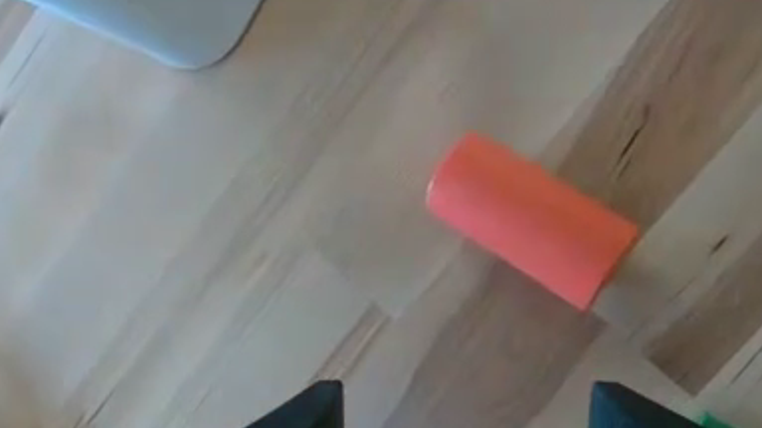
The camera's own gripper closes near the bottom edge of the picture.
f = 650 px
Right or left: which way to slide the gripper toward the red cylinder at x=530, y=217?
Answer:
Right
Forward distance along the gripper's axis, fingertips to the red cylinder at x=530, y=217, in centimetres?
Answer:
Approx. 9.2 cm
